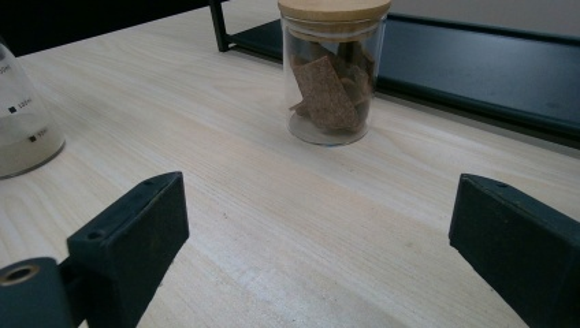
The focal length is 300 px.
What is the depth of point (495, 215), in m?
0.071
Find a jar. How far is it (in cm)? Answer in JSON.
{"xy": [333, 29], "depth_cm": 16.2}
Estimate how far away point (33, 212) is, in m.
0.172
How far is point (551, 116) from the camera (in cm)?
19.9
